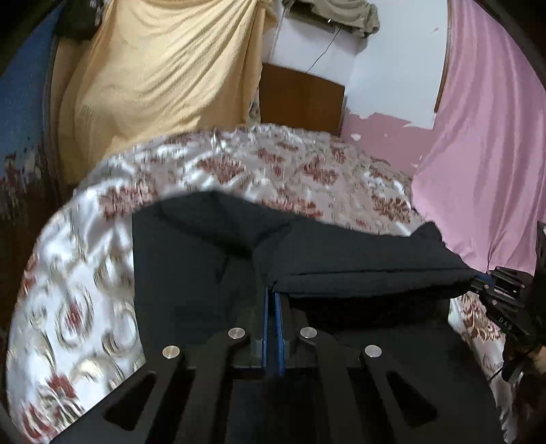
What's the range from the camera to the point at 226,354? Measure in millimeters.
64 millimetres.
what is distance of the floral bedspread @ 273,164 to the camera
Measure in millimeters.
631 millimetres.
depth from camera for the point at 119,128
Measure in millimeters.
662 millimetres.
Camera distance of the point at 134,174? Measure in millimeters.
385 millimetres.
Less than 1000 millimetres from the camera: is that where the point at 371,213 is?
Yes.
Verify: the point at 354,177 has smaller depth from the camera than the point at 341,79.
Yes.
what is distance of the point at 130,154 to the camera
Measure in millimeters.
438 millimetres.
